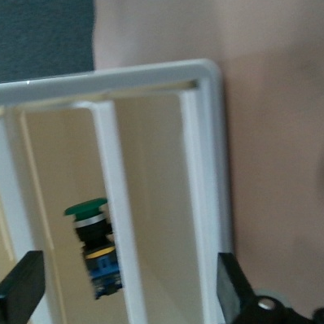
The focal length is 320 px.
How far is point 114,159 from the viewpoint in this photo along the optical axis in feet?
0.68

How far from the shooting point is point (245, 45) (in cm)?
20.1

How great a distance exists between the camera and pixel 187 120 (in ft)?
0.77

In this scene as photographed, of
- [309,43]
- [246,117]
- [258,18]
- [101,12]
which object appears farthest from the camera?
[101,12]

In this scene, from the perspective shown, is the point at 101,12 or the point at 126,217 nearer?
the point at 126,217

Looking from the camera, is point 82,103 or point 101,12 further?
point 101,12

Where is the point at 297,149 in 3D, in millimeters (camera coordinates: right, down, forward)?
(76, -7, 179)

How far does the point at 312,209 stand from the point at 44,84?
16.8 centimetres

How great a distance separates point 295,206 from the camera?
189 millimetres

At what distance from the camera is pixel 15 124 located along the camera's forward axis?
0.640 feet

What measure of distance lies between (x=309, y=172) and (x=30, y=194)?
172 mm

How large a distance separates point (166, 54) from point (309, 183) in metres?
0.19

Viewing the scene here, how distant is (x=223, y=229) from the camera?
0.843 ft

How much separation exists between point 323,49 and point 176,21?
159 millimetres

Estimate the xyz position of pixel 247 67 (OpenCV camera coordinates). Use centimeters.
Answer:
(5.5, -6.1, 20.4)

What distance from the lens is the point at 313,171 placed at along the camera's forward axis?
0.564 feet

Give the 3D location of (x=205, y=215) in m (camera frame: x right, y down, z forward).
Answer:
(0.034, 0.042, 0.254)

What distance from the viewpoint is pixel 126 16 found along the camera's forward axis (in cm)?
39.5

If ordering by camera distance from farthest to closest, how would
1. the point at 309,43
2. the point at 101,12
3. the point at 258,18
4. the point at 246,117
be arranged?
the point at 101,12, the point at 246,117, the point at 258,18, the point at 309,43

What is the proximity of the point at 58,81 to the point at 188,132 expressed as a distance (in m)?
0.10

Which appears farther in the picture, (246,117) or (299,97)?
(246,117)

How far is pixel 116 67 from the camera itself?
481 millimetres

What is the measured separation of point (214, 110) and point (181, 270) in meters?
0.21
